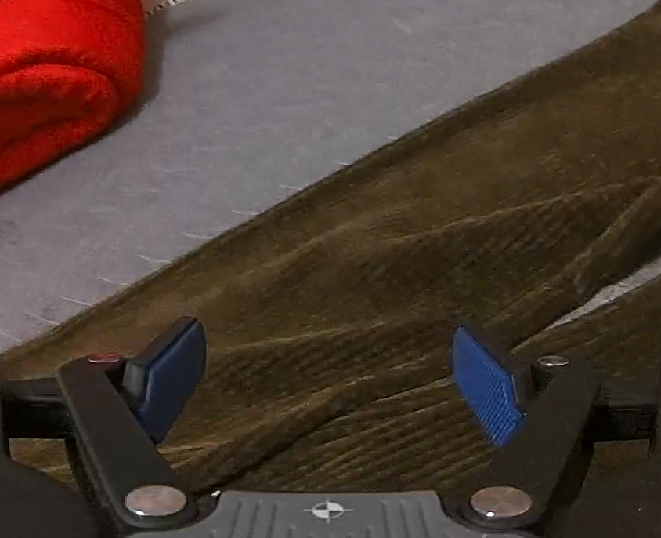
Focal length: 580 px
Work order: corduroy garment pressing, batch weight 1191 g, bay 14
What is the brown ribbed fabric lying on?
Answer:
It is lying on a flat grey surface.
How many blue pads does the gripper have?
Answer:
The gripper has two blue pads, one on each finger.
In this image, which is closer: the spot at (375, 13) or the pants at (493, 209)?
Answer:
The pants, I think.
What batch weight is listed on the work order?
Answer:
1191 g
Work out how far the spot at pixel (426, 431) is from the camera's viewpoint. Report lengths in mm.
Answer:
The camera is 297 millimeters from the spot at pixel (426, 431).
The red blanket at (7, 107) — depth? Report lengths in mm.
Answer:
Somewhere near 777 millimeters.
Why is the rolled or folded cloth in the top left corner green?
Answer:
It isn't green; the cloth in the top left corner is red.
